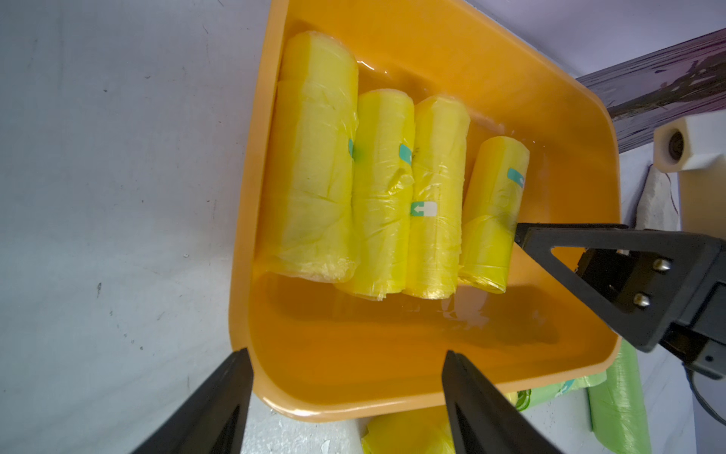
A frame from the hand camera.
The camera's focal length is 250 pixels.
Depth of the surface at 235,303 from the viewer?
Roughly 107 millimeters.
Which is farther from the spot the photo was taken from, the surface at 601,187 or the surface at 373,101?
The surface at 601,187.
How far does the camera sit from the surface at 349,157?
Roughly 160 millimeters.
